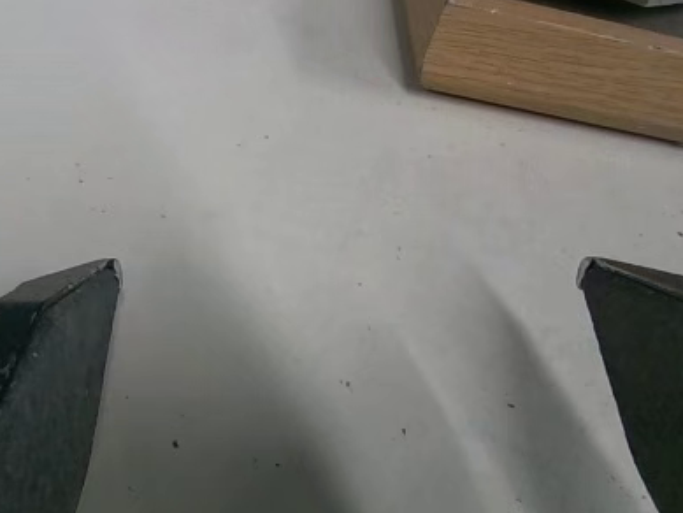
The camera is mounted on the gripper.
Work out which of the surface at x=201, y=111 and the surface at x=395, y=65 is closer to the camera. Use a full sentence. Out of the surface at x=201, y=111 and the surface at x=395, y=65, closest to the camera is the surface at x=201, y=111.
Is the surface at x=192, y=512 further away from the camera than the surface at x=55, y=50? No
I'd like the distance from the camera to the surface at x=481, y=65. Give it in meters. Use a full sentence. The surface at x=481, y=65 sits 0.162 metres from the camera.
